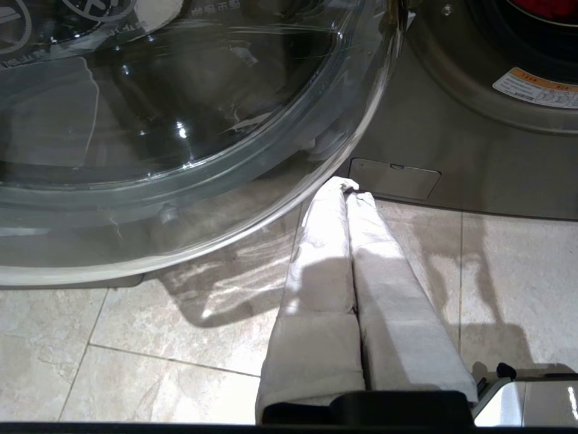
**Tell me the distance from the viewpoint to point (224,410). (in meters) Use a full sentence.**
The estimated depth of point (224,410) from the camera is 0.691 meters.

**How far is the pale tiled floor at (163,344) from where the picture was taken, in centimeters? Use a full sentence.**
The pale tiled floor at (163,344) is at a depth of 74.5 centimeters.

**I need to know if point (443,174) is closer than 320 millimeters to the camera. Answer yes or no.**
No.

